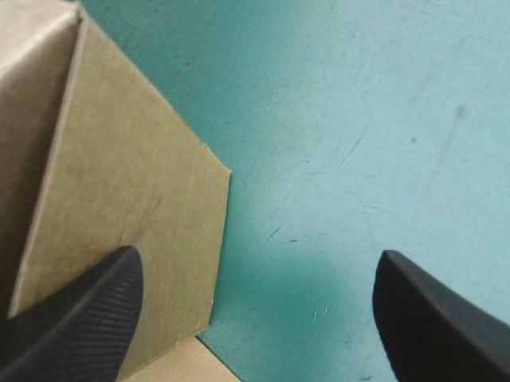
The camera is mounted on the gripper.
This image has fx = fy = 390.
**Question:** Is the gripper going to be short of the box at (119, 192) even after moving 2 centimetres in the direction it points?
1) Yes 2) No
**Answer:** 2

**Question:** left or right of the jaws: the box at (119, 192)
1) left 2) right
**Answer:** 1

